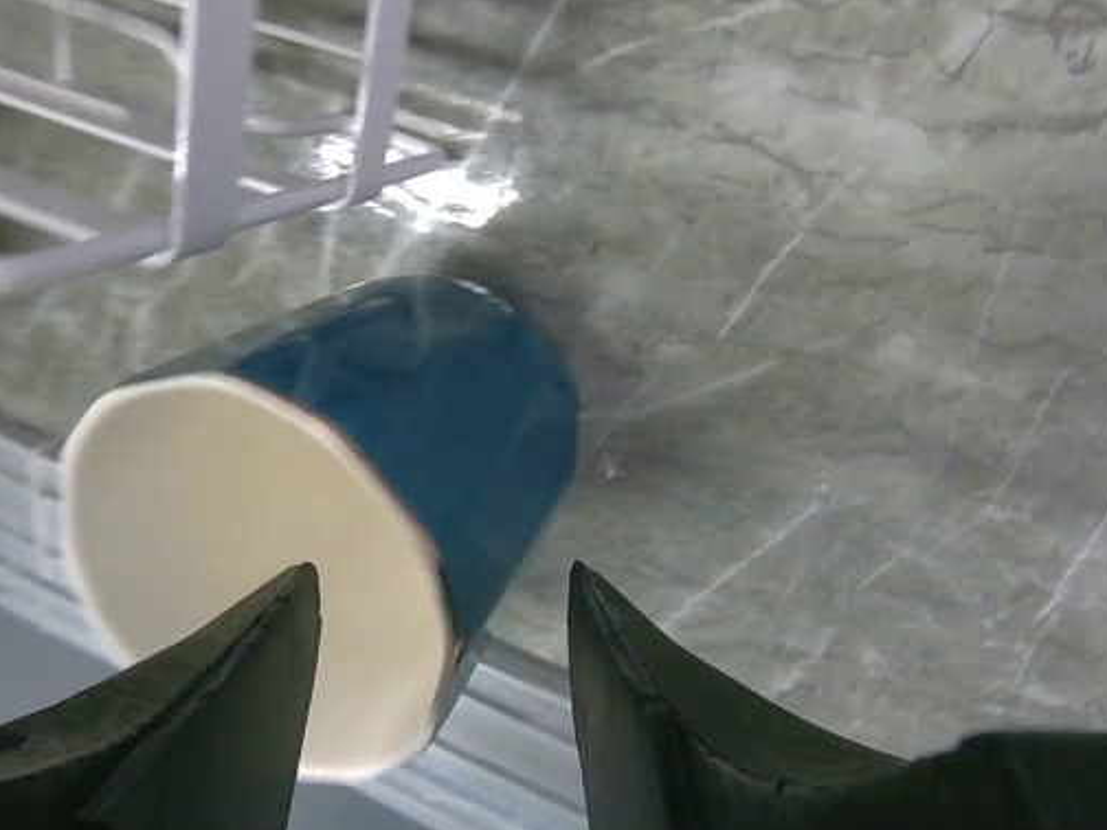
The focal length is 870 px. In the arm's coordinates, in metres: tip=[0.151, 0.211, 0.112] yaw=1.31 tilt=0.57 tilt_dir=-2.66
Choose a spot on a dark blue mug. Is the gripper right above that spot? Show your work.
Dark blue mug: at (381, 438)
Spot straight below the gripper: (472, 550)
Error right in the picture ≈ -0.010 m
Error up in the picture ≈ 0.026 m
Picture right, in the arm's axes = (cos(yaw), sin(yaw)) = (cos(1.31), sin(1.31)) = (0.258, 0.966)
Picture up, in the arm's axes = (-sin(yaw), cos(yaw)) = (-0.966, 0.258)
Move = error right * picture right + error up * picture up = -0.010 * (0.258, 0.966) + 0.026 * (-0.966, 0.258) = (-0.028, -0.003) m
New position = tip + move = (0.151, 0.211) + (-0.028, -0.003) = (0.123, 0.208) m
Distance to move = sqrt((-0.028)^2 + (-0.003)^2) = 0.028 m
Lined up (within 0.02 m)? 0.028 >= 0.02, so no
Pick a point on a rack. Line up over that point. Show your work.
Rack: at (200, 31)
Spot straight below the gripper: (472, 550)
Error right in the picture ≈ -0.029 m
Error up in the picture ≈ 0.085 m
Picture right, in the arm's axes = (cos(yaw), sin(yaw)) = (cos(1.31), sin(1.31)) = (0.258, 0.966)
Picture up, in the arm's axes = (-sin(yaw), cos(yaw)) = (-0.966, 0.258)
Move = error right * picture right + error up * picture up = -0.029 * (0.258, 0.966) + 0.085 * (-0.966, 0.258) = (-0.090, -0.006) m
New position = tip + move = (0.151, 0.211) + (-0.090, -0.006) = (0.061, 0.205) m
Distance to move = sqrt((-0.090)^2 + (-0.006)^2) = 0.090 m
Lined up before moving (within 0.02 m)? 0.090 >= 0.02, so no
